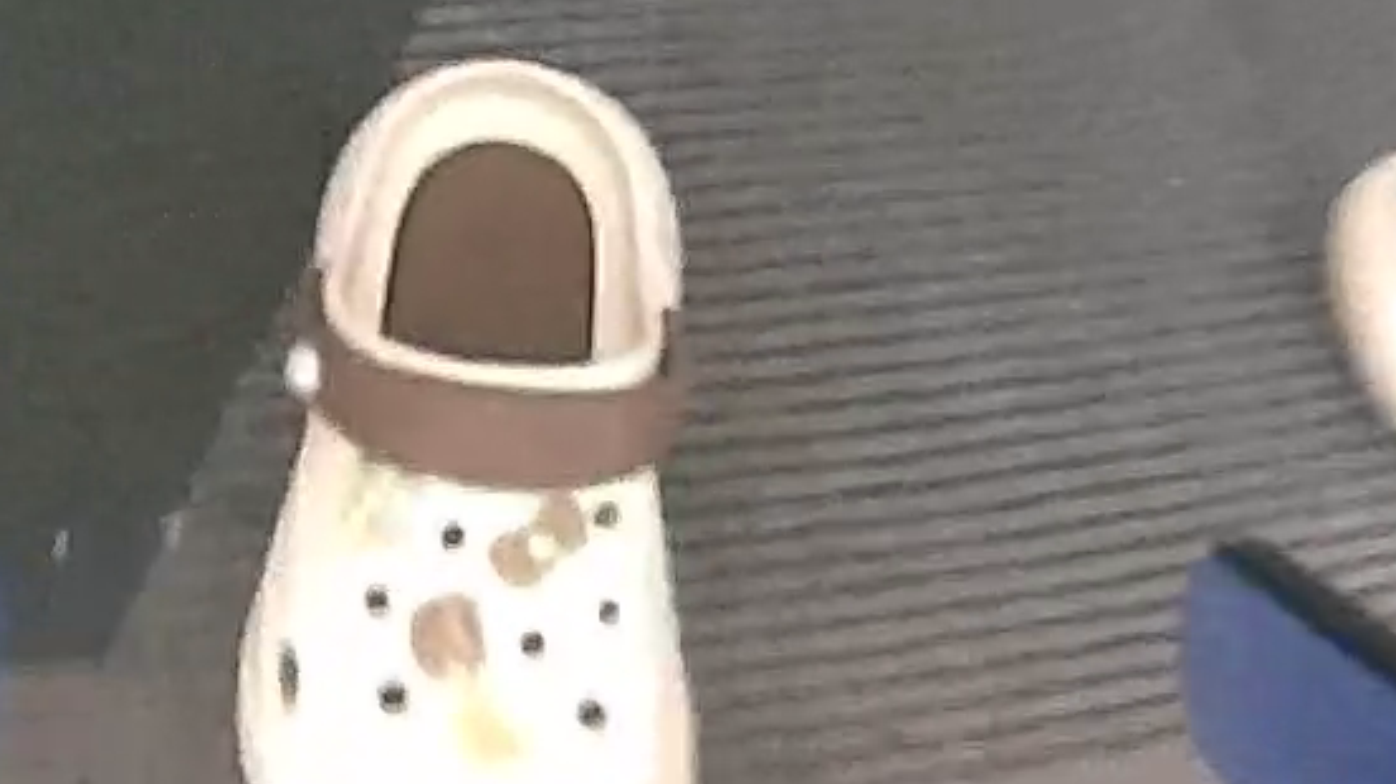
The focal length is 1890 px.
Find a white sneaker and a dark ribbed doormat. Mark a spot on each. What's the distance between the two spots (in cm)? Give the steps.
White sneaker: at (471, 782), depth ≈ 41.2 cm
Dark ribbed doormat: at (1005, 165), depth ≈ 59.4 cm
Gap in the image plane ≈ 21.0 cm
Depth gap = 59.4 - 41.2 = 18.2 cm
Distance = √(gap in the image plane² + depth gap²) = √(21.0² + 18.2²) = 27.8 cm
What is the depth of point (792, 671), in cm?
49.6
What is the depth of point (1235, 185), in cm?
60.0
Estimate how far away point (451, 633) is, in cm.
42.0
